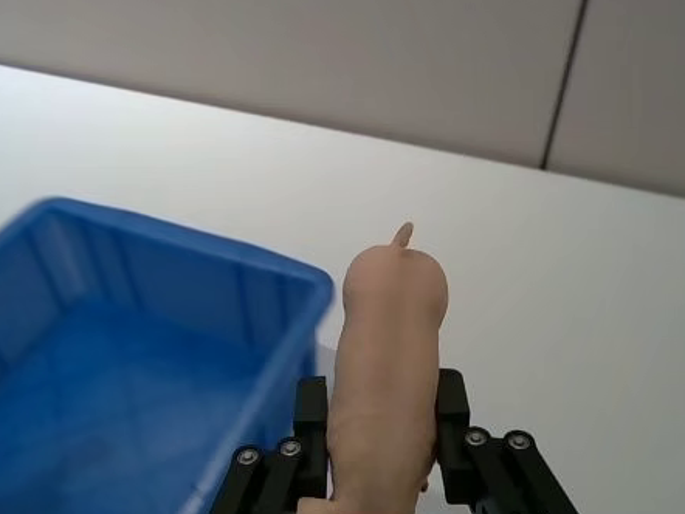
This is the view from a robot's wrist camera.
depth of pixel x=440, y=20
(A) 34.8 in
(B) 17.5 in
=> B
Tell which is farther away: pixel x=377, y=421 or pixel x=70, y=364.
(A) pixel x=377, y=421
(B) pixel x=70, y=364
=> B
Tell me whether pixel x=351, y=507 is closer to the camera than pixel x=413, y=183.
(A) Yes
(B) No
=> A
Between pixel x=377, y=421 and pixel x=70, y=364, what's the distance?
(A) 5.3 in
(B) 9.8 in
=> B
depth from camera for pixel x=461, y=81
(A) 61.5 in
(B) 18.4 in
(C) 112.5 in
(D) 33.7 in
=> B
